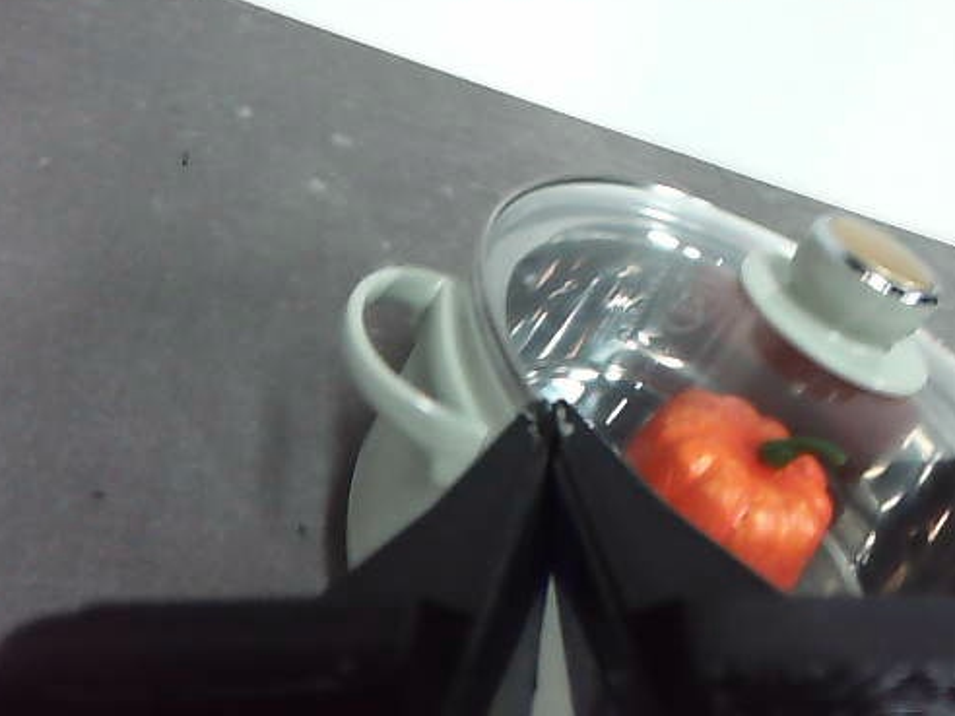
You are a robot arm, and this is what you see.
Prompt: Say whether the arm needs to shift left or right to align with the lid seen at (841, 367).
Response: Right

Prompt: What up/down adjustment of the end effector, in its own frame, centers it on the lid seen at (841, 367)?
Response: 2.2 inches down

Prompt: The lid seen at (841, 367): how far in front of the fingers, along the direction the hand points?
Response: 4.9 inches

